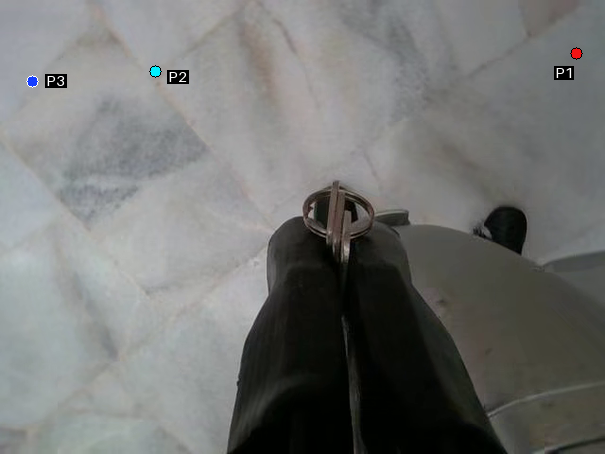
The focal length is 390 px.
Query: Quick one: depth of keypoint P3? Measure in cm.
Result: 59.7 cm.
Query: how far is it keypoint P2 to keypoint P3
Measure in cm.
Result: 19.9 cm.
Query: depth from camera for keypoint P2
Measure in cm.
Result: 58.8 cm.
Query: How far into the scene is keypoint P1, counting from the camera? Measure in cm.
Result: 56.6 cm.
